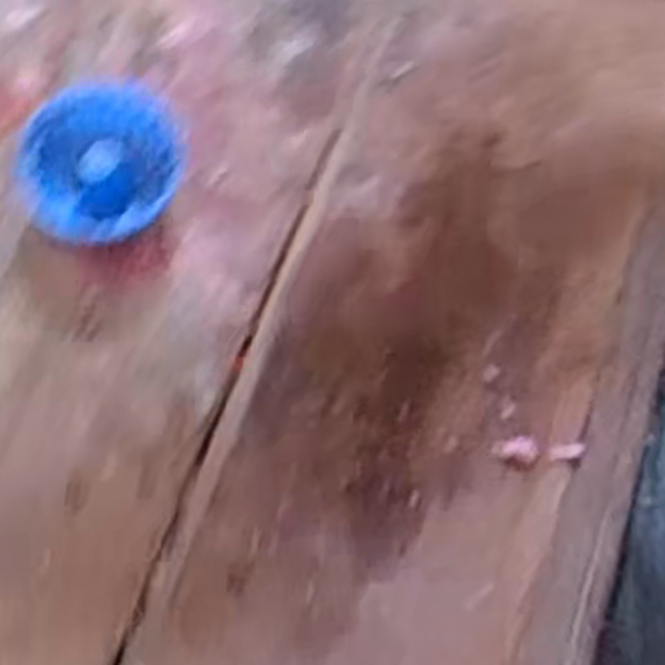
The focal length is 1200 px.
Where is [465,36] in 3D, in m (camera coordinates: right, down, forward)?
(0.055, -0.122, 0.494)

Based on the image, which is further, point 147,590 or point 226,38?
point 226,38

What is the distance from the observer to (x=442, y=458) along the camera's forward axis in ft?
1.43

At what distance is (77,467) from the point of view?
0.43m

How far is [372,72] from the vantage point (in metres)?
0.48

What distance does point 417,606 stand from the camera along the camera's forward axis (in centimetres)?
41.6

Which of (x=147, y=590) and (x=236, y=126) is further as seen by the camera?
(x=236, y=126)

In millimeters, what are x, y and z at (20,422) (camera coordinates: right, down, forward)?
(-113, 33, 431)

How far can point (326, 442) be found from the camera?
0.44m

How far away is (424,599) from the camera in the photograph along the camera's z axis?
0.42 meters

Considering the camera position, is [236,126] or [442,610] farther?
[236,126]

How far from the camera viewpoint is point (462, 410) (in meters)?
0.44

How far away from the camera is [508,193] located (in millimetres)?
470

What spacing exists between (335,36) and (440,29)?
0.04m

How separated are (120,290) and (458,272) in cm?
12.8

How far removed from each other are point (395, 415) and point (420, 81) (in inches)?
5.48

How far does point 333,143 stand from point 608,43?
122 mm

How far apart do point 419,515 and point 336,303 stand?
83mm

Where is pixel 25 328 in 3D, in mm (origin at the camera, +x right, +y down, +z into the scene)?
(-113, -1, 439)

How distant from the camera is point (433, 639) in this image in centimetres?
41.4
